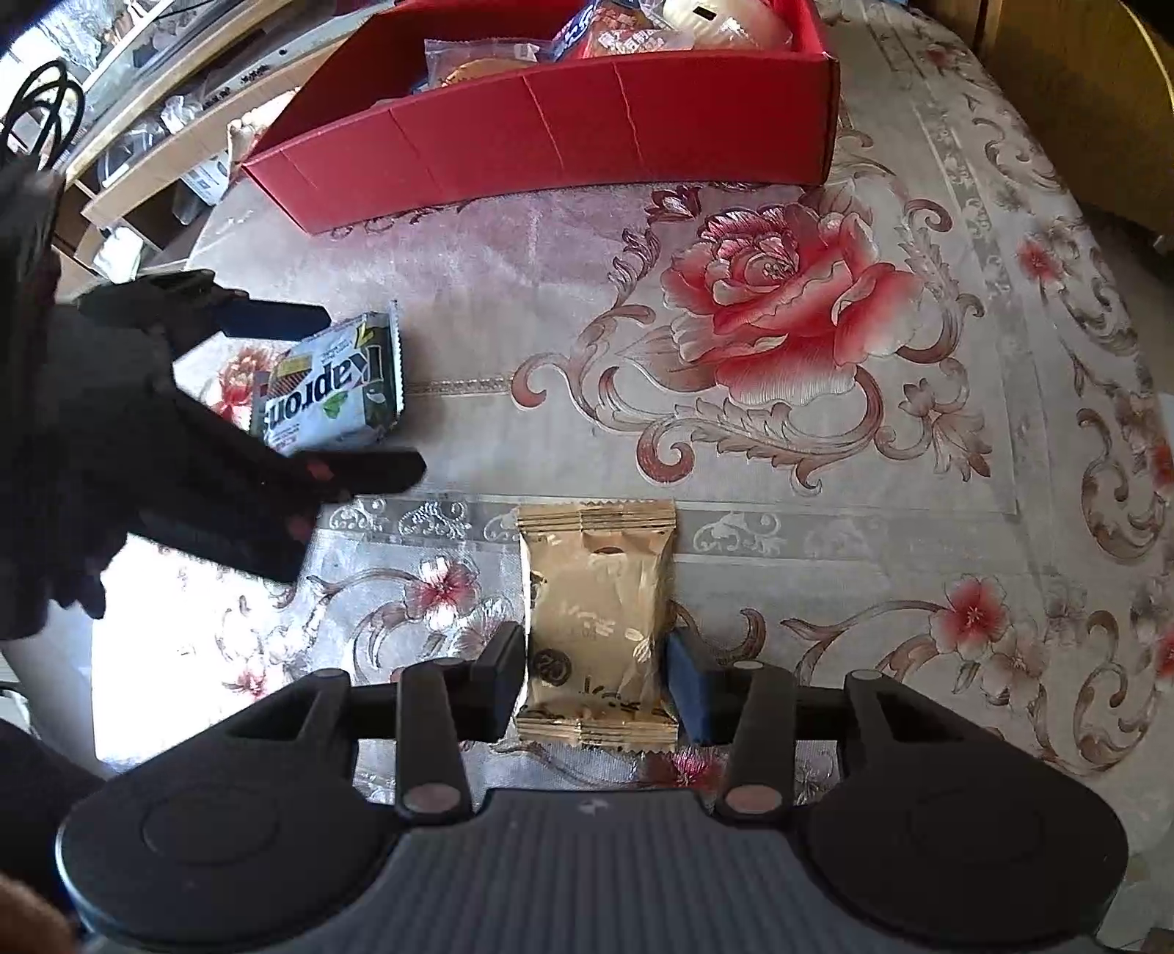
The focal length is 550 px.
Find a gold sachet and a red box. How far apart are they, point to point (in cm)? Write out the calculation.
Gold sachet: pixel (593, 561), depth ~ 14.7 cm
Red box: pixel (348, 153), depth ~ 20.2 cm
Difference in the image plane ~ 21.8 cm
Depth difference = 20.2 - 14.7 = 5.5 cm
Straight-line distance = sqrt(difference in the image plane**2 + depth difference**2) = sqrt(21.8**2 + 5.5**2) = 22.5 cm
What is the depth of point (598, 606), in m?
0.143
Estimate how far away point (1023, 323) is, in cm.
15.7
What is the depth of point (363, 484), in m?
0.174
